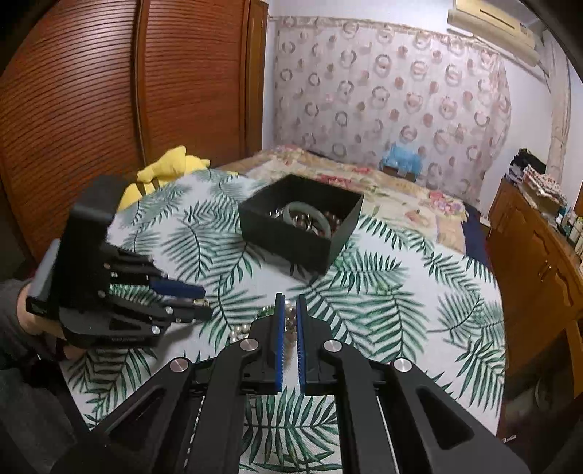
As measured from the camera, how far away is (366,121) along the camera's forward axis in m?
1.732

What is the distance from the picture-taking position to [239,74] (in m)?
1.056

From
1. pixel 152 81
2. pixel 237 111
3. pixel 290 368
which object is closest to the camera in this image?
pixel 290 368

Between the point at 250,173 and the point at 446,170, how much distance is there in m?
1.668

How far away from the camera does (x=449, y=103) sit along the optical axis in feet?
4.041

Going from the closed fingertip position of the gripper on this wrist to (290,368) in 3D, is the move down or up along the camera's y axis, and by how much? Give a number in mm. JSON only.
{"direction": "down", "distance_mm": 71}

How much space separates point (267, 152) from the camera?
56.33 inches

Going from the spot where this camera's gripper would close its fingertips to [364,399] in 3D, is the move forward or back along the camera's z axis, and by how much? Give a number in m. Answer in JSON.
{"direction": "back", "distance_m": 0.077}

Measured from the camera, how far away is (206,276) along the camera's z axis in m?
0.256

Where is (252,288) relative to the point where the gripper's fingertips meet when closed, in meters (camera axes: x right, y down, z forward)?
(-0.043, 0.011, 0.117)

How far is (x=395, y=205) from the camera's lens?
3.368ft

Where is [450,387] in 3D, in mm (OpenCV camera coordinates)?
(159, 140, 145)

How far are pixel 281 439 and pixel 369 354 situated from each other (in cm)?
11.2

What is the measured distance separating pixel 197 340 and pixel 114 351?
3.98 inches

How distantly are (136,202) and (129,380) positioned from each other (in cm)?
37.7

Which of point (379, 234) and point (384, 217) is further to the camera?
point (384, 217)

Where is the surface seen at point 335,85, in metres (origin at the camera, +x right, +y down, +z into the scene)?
(0.413, -1.479, 1.651)

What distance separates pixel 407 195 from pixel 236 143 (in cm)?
109.8

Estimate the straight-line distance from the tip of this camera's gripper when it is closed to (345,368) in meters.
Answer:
0.065

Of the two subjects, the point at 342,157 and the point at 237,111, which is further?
the point at 342,157

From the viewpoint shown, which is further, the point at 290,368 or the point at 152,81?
the point at 152,81

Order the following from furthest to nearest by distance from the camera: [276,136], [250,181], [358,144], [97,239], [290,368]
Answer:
[276,136]
[358,144]
[250,181]
[290,368]
[97,239]

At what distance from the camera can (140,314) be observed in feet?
0.468

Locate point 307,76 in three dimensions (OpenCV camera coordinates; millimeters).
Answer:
(165, -1629, 1706)

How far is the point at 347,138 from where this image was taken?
1.908 m

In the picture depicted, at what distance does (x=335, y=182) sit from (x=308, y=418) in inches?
46.09

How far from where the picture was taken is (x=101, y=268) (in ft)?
0.495
